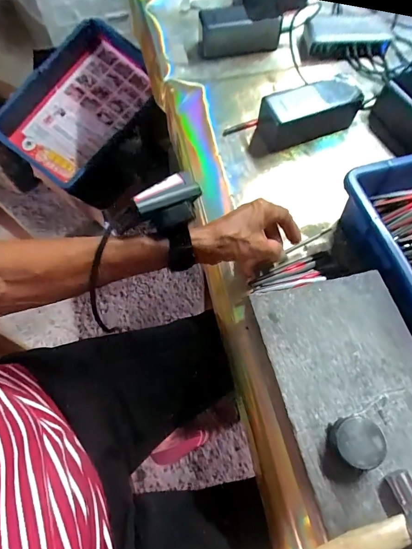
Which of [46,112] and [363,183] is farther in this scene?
[46,112]

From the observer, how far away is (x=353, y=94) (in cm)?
46.1

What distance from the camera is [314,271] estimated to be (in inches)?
16.46

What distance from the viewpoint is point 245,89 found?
54.5 cm

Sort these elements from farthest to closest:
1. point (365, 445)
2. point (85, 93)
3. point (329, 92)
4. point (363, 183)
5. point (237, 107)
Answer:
point (85, 93), point (237, 107), point (329, 92), point (363, 183), point (365, 445)

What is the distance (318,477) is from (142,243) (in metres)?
0.24

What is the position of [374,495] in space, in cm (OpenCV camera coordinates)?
(13.2, 17.3, 27.7)

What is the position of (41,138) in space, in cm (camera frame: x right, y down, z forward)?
(-44.3, -36.5, 95.8)

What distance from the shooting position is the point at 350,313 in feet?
1.12

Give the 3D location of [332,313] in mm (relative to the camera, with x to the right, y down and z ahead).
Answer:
(121, 37, 342)

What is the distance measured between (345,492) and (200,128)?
1.561 ft

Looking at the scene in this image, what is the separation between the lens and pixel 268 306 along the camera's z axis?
342 millimetres

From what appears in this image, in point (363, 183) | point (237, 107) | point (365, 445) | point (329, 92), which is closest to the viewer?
point (365, 445)

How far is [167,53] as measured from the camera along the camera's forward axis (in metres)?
0.61

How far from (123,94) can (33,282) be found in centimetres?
93.7

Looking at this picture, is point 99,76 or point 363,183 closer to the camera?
point 363,183

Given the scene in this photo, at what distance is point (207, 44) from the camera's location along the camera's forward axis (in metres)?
0.56

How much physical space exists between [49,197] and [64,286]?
882mm

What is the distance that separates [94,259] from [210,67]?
0.42 metres

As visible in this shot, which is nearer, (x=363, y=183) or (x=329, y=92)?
(x=363, y=183)

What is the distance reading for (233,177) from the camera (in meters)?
0.47

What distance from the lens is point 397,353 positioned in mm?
327

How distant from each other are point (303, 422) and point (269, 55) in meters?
0.57
